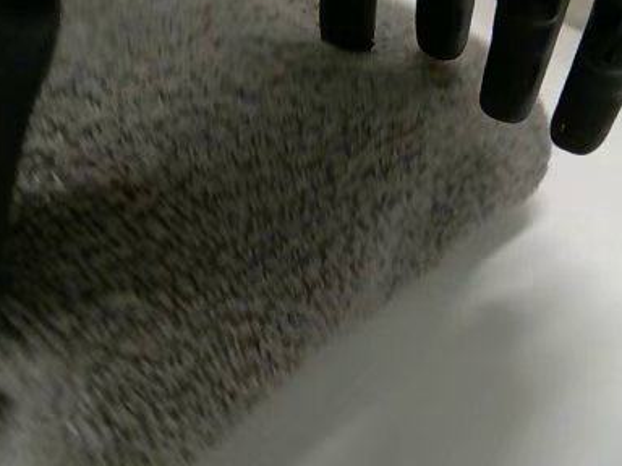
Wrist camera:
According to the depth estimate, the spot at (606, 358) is 0.259 m from the camera.
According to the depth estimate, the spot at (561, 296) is 0.280 m from the camera.
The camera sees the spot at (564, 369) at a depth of 0.249 m.
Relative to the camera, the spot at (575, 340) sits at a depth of 0.262 m.
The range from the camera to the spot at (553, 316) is 0.270 m.
